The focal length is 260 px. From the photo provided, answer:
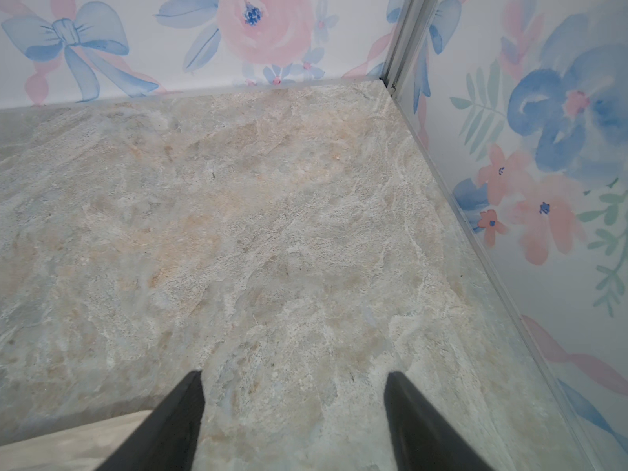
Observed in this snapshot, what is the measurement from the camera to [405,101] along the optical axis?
0.515 meters

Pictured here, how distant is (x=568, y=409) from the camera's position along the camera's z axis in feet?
1.055

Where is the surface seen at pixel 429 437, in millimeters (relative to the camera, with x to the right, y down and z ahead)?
(28, 46, 67)

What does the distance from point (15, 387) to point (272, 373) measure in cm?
23.3

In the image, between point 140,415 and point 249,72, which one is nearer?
point 140,415

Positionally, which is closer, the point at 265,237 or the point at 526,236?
the point at 265,237

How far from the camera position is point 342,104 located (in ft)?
1.452

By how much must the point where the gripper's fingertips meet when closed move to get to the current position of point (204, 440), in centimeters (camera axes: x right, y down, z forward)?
(-8.8, 11.7, 13.1)

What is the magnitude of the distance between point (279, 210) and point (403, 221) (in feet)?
0.529

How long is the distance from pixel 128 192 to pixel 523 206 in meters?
0.489

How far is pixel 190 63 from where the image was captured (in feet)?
1.349

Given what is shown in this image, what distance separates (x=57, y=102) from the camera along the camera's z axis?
394 mm

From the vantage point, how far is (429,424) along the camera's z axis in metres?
0.070

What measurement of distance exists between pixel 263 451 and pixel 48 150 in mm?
441

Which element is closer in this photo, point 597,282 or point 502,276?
point 597,282

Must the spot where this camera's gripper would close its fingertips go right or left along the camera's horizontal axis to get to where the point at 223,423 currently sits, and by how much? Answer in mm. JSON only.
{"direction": "left", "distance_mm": 73}

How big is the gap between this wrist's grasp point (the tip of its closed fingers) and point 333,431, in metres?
0.189

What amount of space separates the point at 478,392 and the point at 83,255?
438mm

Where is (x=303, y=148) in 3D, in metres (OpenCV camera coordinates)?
(-0.018, -0.120, 0.390)

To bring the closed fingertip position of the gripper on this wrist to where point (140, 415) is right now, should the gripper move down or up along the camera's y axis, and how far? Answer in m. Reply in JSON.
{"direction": "down", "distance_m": 0.093}

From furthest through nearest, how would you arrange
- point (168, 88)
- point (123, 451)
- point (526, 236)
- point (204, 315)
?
point (168, 88)
point (526, 236)
point (204, 315)
point (123, 451)

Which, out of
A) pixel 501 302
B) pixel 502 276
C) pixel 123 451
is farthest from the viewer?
pixel 502 276

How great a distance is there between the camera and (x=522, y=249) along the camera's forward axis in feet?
1.144

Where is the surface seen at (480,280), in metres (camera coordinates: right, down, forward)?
(0.194, 0.049, 0.327)

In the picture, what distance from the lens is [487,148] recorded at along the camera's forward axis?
1.215 ft

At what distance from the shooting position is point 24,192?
0.999ft

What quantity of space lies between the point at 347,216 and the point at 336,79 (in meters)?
0.294
